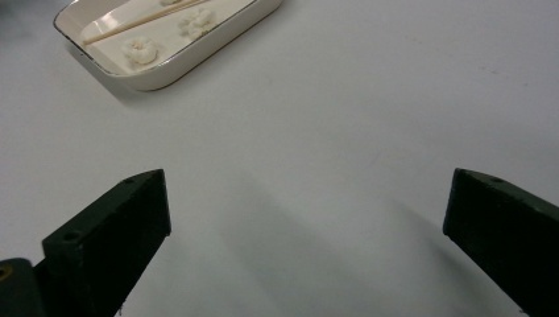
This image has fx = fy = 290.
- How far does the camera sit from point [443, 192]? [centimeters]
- 11.4 centimeters
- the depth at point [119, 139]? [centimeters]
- 16.2 centimeters
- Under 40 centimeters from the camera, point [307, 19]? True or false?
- true
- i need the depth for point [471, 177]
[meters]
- 0.076 meters
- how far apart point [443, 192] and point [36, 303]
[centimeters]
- 12.5 centimeters
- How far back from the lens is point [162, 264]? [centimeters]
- 11.5 centimeters
